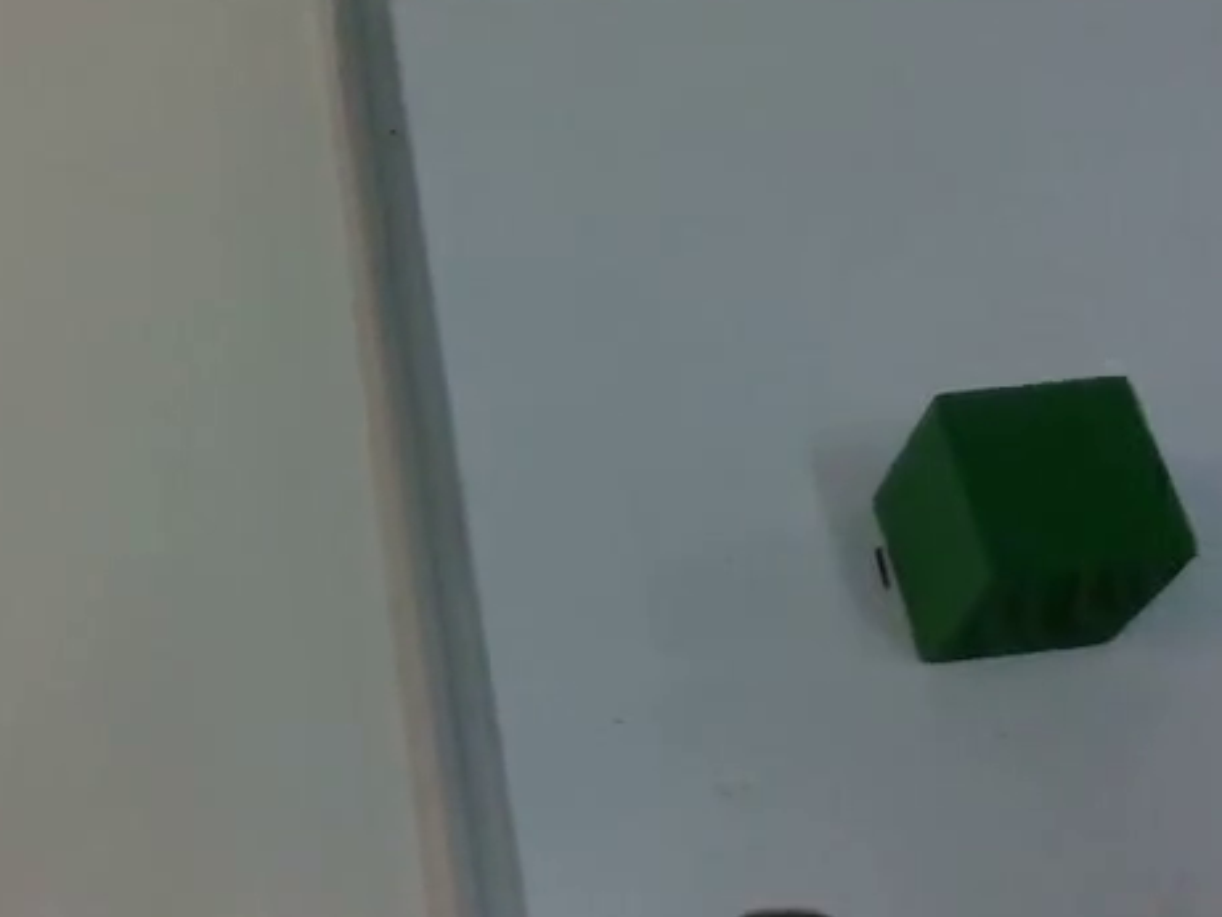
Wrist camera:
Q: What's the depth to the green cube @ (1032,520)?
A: 36.8 centimetres
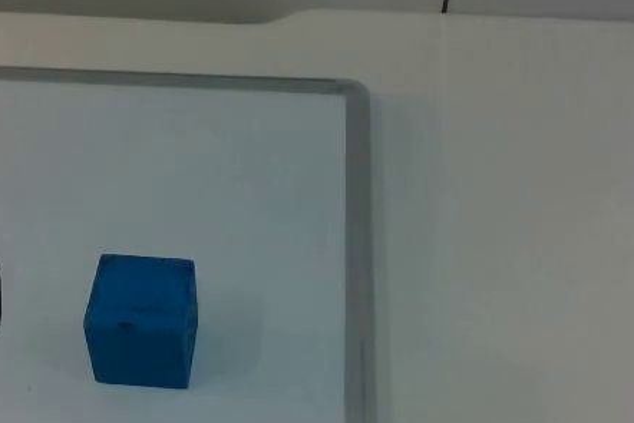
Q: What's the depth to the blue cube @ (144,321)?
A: 42.4 centimetres
